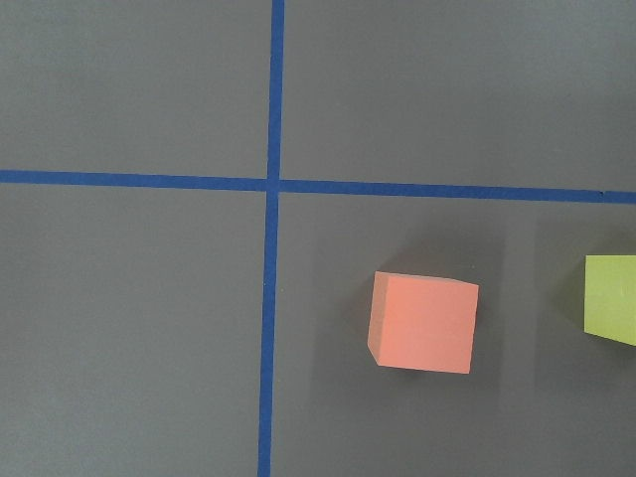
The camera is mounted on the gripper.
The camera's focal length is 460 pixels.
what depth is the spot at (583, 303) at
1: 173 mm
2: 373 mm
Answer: 2
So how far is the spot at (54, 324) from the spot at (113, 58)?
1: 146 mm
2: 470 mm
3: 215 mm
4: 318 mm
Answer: 3
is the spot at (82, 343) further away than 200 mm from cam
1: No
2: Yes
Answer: 2
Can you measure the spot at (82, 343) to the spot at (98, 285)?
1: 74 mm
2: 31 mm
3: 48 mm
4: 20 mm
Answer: 3
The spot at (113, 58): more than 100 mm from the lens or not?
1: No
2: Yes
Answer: 2
